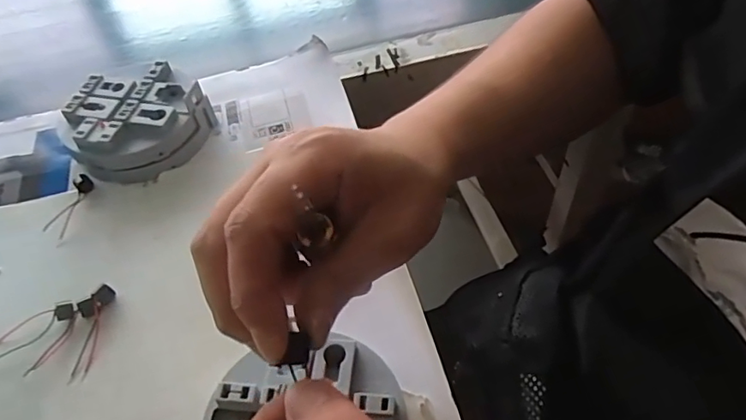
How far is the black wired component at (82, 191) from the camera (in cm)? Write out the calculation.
Endpoints: (82, 173), (45, 231)
Actual size ≈ 5.0 cm
Size in pixels = √((82 - 45)² + (231 - 173)²) = 69 px
Focal length ≈ 550 px
Distance from the camera = focal length × actual size / size in pixels = 550 × 5.0 / 69 = 39.9 cm
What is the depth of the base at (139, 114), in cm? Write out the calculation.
Endpoints: (61, 122), (218, 121)
Actual size ≈ 12.1 cm
Size in pixels = √((218 - 61)² + (122 - 121)²) = 157 px
Distance from the camera = focal length × actual size / size in pixels = 550 × 12.1 / 157 = 42.4 cm
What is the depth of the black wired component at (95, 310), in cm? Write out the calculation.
Endpoints: (104, 283), (68, 383)
Actual size ≈ 6.4 cm
Size in pixels = √((104 - 68)² + (383 - 283)²) = 106 px
Distance from the camera = focal length × actual size / size in pixels = 550 × 6.4 / 106 = 33.2 cm
